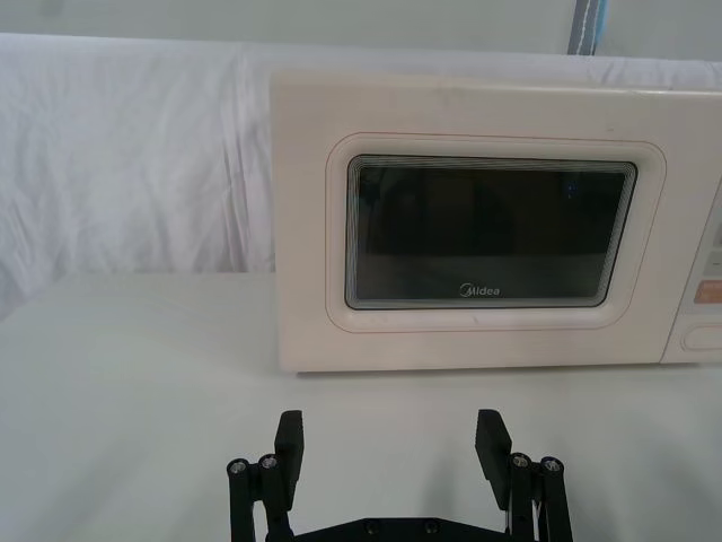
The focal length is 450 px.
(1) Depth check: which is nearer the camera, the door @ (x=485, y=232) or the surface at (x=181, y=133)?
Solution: The door @ (x=485, y=232) is in front.
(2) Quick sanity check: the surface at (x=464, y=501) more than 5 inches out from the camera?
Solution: Yes.
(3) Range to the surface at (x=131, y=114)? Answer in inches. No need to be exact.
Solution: 24 inches from the camera.
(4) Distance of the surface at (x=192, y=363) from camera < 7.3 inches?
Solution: No.
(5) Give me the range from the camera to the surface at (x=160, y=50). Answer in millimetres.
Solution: I'd say 584 millimetres.
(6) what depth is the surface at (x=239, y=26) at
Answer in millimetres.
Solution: 793 millimetres.
